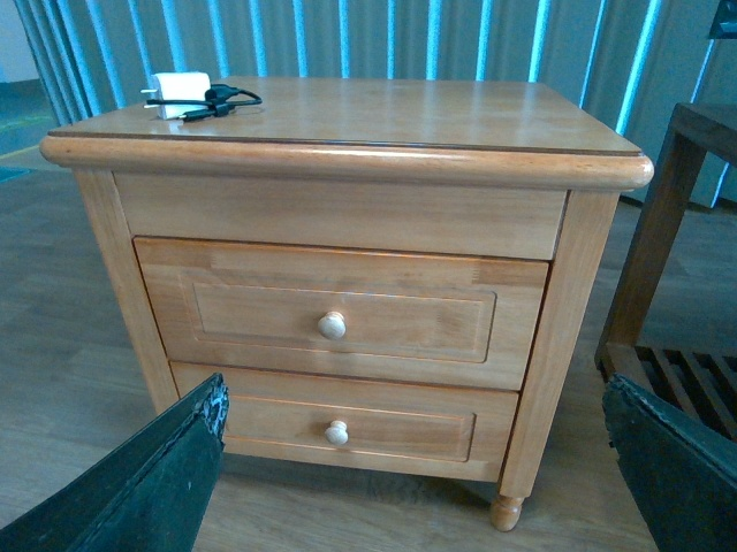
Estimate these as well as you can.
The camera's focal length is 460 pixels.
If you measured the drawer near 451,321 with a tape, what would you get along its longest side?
Approx. 36.6 centimeters
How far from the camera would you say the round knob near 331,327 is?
Approx. 41.9 centimeters
